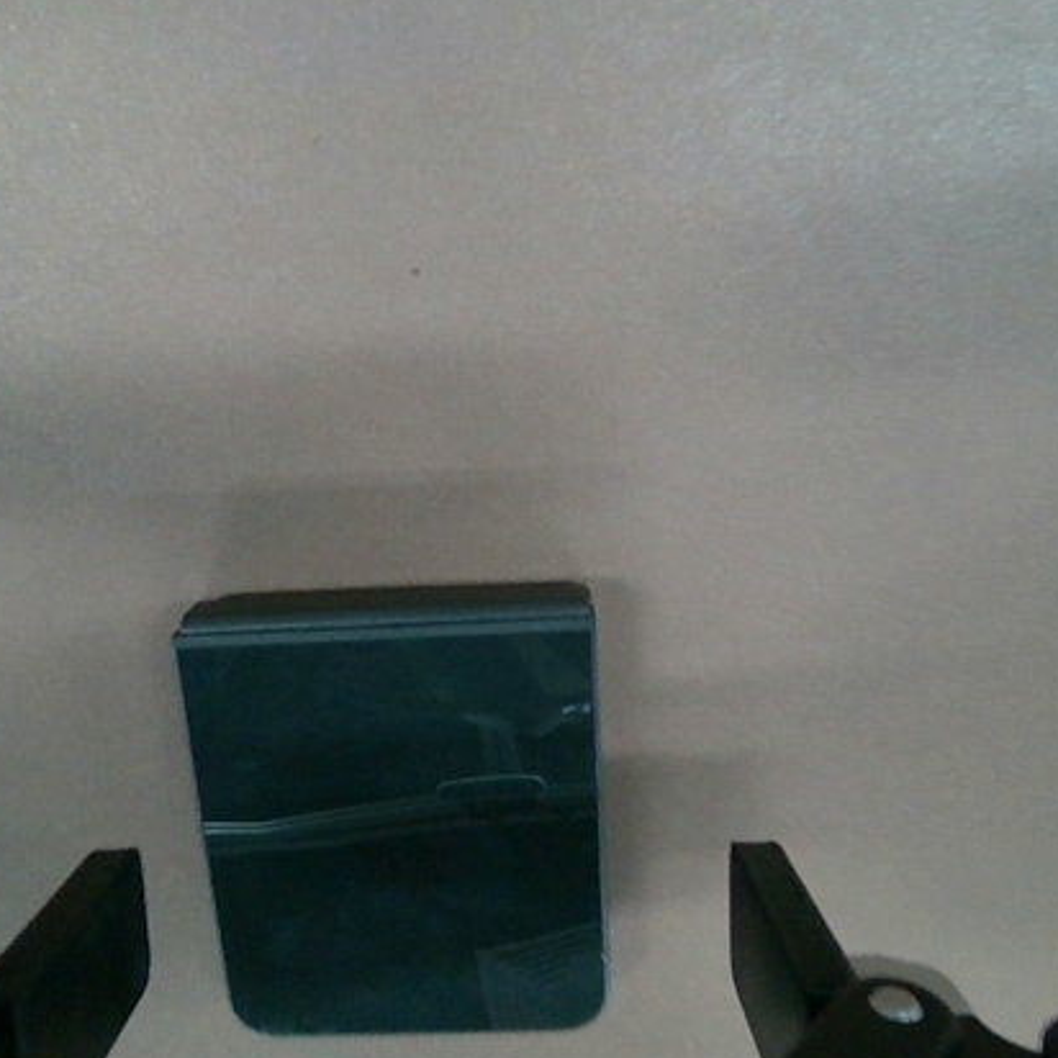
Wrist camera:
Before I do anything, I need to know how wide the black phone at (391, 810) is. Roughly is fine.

Approximately 0.07 metres

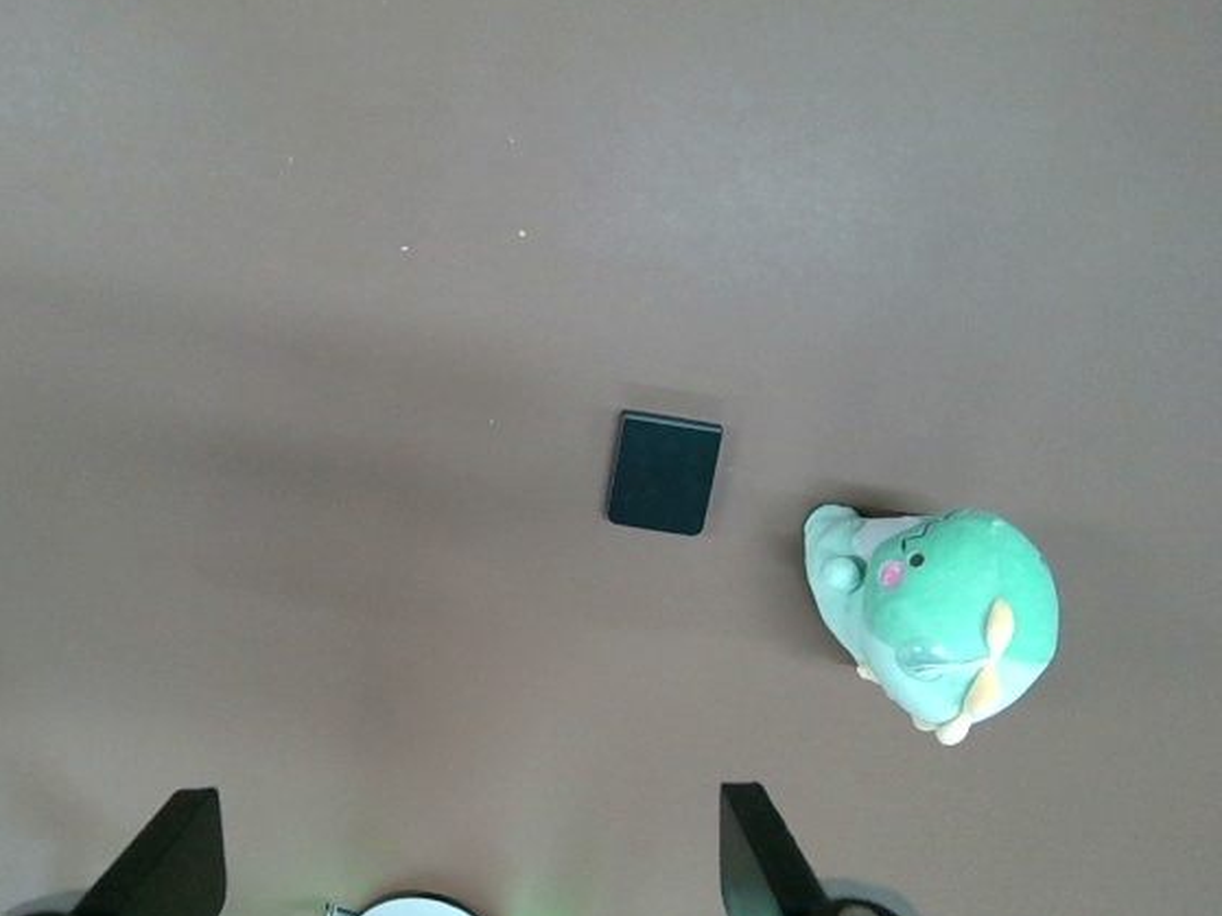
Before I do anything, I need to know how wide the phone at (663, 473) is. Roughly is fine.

Approximately 0.07 metres

